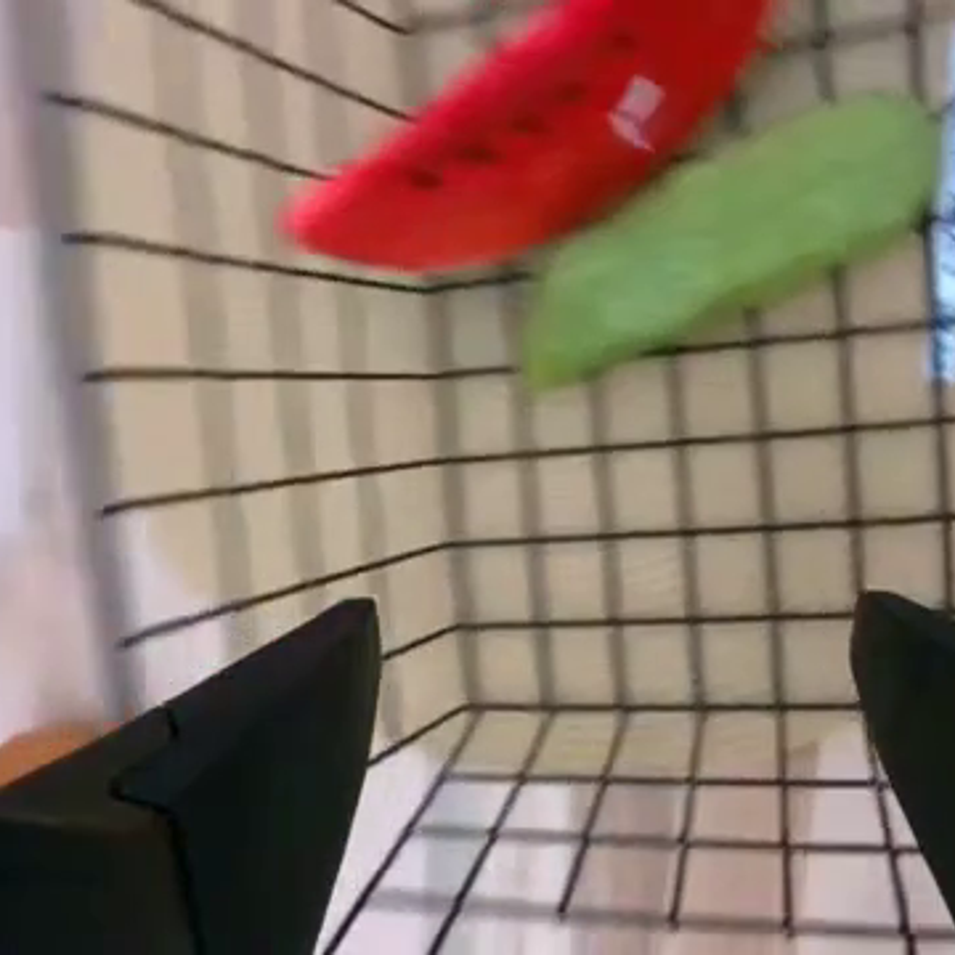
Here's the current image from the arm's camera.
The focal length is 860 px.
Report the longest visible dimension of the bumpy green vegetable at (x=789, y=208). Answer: 115 millimeters.
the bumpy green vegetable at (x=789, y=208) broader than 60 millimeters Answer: No.
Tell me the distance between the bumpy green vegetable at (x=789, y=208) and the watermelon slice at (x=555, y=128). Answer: 64 millimeters.
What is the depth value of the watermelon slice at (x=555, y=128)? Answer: 224 millimeters.
